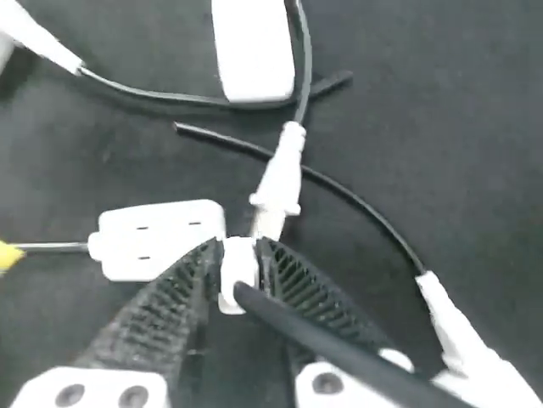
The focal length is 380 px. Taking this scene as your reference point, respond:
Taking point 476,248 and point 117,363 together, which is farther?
point 476,248

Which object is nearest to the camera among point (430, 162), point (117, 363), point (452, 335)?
point (117, 363)

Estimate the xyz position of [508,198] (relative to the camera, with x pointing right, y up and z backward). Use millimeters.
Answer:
(107, 0, -172)

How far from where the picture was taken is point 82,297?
0.558ft

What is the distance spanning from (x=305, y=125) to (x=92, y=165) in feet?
0.326

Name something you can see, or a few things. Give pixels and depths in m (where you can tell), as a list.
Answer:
- outlet socket [161,238]: 0.153 m
- black cord [356,205]
- white two-prong plug [278,183]: 0.158 m
- white block [252,47]: 0.164 m

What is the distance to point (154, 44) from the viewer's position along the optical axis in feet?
0.596

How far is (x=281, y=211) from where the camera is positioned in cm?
15.7

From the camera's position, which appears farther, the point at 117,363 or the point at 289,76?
the point at 289,76

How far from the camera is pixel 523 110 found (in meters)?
0.176

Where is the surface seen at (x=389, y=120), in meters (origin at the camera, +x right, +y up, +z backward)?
(0.056, 0.036, -0.177)

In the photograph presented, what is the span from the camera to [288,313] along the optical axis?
89mm

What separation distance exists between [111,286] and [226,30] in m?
0.122

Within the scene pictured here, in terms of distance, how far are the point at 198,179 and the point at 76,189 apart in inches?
2.16

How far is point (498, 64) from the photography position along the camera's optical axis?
17.9cm

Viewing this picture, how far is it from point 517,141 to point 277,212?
0.115 m

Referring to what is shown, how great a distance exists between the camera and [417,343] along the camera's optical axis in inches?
6.50

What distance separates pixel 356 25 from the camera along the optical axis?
0.182 m
